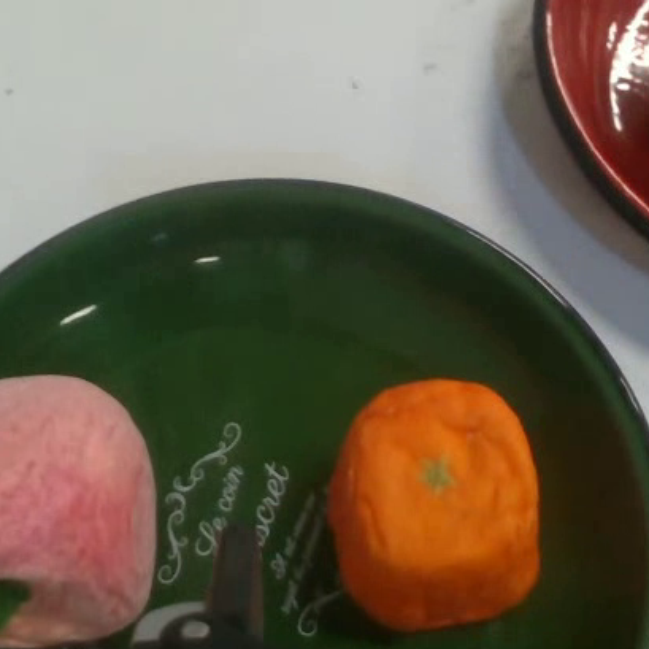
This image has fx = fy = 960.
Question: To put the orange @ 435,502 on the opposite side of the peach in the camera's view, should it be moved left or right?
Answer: Left.

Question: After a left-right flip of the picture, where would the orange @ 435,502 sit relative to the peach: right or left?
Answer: Left.

